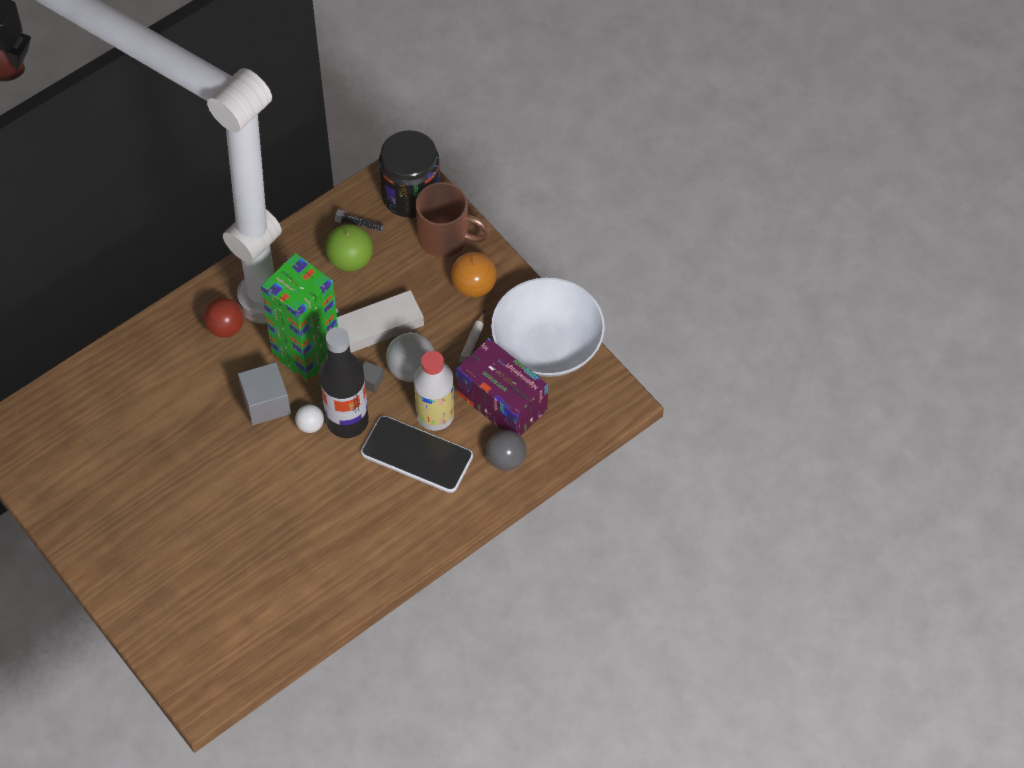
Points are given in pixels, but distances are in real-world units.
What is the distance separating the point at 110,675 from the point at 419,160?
112.4 centimetres

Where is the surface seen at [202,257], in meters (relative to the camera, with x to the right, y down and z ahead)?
(-0.517, -0.211, 3.868)

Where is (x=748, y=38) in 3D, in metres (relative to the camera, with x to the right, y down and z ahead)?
(0.465, -0.680, 4.557)

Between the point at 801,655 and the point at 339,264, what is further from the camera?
the point at 801,655

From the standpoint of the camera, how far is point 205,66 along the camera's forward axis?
2.917 m

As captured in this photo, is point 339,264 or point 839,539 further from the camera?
point 839,539

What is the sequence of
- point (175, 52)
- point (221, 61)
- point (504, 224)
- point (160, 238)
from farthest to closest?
point (504, 224) → point (160, 238) → point (221, 61) → point (175, 52)

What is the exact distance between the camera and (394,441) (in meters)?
3.240

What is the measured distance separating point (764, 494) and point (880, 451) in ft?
0.745

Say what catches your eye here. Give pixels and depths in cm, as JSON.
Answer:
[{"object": "block", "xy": [372, 376], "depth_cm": 326.8}, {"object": "bottle", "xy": [343, 387], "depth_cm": 312.8}]

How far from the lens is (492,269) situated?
3331mm

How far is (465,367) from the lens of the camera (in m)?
3.221

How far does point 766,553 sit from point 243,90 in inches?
60.02

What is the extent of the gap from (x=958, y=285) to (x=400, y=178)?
53.78 inches

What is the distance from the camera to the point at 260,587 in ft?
10.303

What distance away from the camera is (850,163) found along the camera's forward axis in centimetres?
441.4

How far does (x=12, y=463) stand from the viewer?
3231 millimetres

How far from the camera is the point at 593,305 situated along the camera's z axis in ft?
10.846
